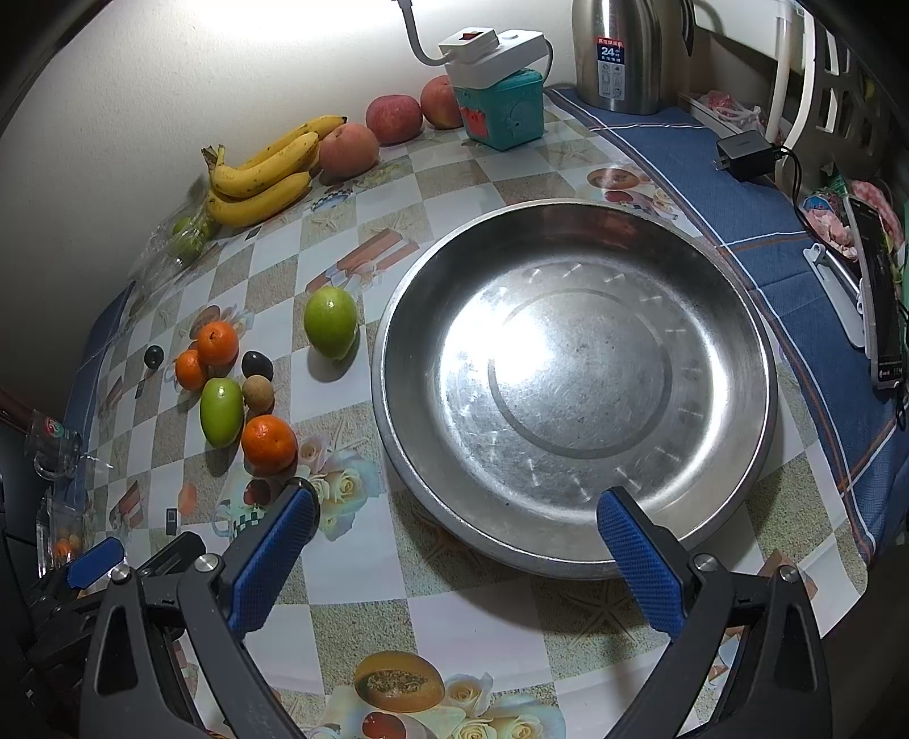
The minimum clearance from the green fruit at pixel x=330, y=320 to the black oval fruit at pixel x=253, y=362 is 1.9 inches.
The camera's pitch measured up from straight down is 30°.
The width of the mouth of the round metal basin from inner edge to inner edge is 8.5 inches.
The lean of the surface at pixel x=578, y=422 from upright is 90°.
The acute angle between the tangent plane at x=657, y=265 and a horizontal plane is 53°.
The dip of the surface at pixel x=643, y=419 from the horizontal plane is 1°.
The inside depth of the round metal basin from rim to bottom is 1.3 inches.
